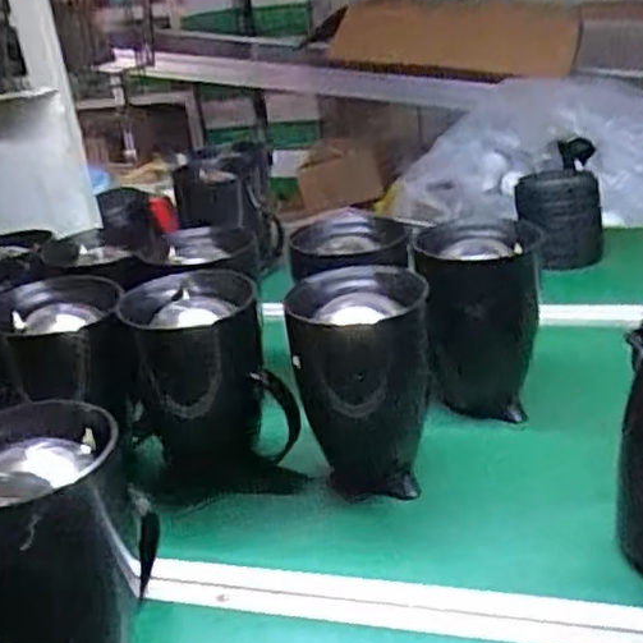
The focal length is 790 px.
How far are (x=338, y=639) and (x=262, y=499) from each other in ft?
0.635

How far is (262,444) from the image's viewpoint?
785 mm

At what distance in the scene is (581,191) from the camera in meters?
1.245

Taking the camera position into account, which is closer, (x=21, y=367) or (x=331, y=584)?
(x=331, y=584)

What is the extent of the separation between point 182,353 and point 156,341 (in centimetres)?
2.6

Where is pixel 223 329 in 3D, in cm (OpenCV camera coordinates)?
(-8.7, 0.7, 69.7)

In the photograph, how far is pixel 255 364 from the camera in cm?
73.7

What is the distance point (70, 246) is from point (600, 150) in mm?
1365

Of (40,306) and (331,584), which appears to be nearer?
(331,584)

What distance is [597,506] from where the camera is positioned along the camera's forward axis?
2.277ft

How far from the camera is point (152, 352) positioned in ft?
2.373

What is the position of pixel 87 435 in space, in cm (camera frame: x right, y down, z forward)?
(-16.6, 8.1, 55.6)

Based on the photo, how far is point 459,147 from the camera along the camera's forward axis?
2.081 m

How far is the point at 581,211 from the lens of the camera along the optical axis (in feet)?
4.062

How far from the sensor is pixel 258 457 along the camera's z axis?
79.2 centimetres

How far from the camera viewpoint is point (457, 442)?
793 millimetres

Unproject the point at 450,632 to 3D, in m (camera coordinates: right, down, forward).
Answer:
(0.097, 0.233, 0.584)

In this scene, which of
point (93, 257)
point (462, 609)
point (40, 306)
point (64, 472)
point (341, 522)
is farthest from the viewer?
point (93, 257)

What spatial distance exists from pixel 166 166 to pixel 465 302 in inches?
37.52

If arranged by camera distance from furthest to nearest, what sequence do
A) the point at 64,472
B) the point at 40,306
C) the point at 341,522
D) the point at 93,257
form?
the point at 93,257 > the point at 40,306 > the point at 341,522 > the point at 64,472

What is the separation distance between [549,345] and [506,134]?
140.5cm

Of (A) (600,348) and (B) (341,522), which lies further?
(A) (600,348)

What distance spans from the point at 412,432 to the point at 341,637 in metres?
0.242
